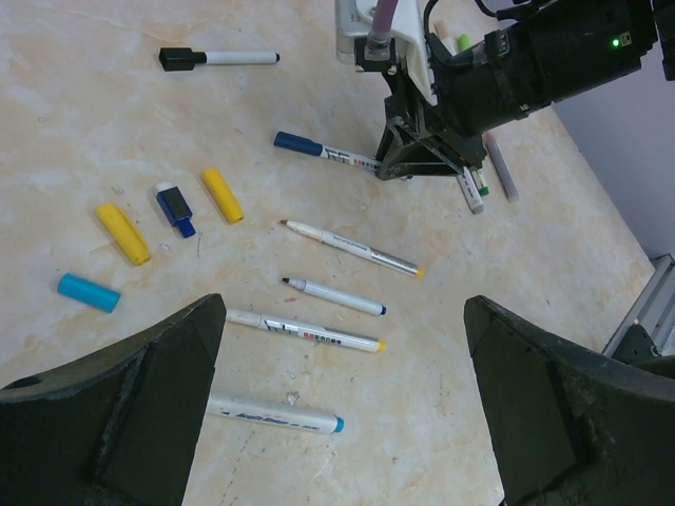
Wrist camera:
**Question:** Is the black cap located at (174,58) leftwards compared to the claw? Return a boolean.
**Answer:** True

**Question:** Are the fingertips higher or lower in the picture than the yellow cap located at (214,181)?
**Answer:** Lower

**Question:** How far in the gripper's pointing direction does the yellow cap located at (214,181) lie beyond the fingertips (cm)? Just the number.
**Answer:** 14.4

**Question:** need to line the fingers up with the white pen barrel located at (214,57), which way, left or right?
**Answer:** left

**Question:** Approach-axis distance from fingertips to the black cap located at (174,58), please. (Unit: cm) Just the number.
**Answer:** 22.7

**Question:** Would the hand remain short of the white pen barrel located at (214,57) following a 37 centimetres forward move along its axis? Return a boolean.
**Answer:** False

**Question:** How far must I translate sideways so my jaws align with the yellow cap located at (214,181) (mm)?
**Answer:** left: 93

